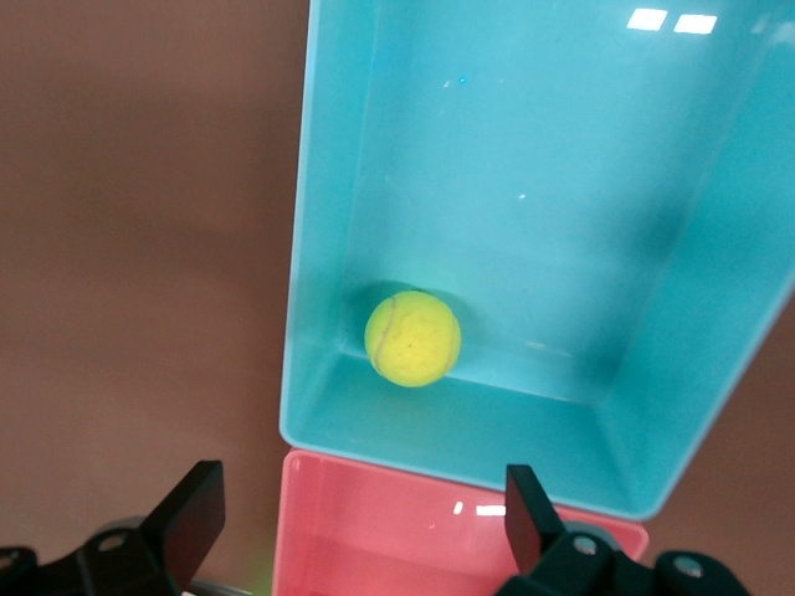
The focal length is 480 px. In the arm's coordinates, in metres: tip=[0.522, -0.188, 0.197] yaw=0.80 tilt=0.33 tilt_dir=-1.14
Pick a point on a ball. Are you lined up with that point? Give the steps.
Ball: at (414, 339)
Spot straight below the gripper: (417, 267)
Gap right in the picture ≈ 0.003 m
Gap up in the picture ≈ -0.029 m
Picture right, in the arm's axes = (cos(yaw), sin(yaw)) = (cos(0.80), sin(0.80)) = (0.697, 0.717)
Picture up, in the arm's axes = (-sin(yaw), cos(yaw)) = (-0.717, 0.697)
Move = gap right * picture right + gap up * picture up = 0.003 * (0.697, 0.717) + (-0.029) * (-0.717, 0.697) = (0.023, -0.018) m
Goal = tip + move = (0.522, -0.188) + (0.023, -0.018) = (0.545, -0.206) m
Distance to move = sqrt(0.023^2 + (-0.018)^2) = 0.029 m
Lined up (within 0.02 m)? 0.029 >= 0.02, so no
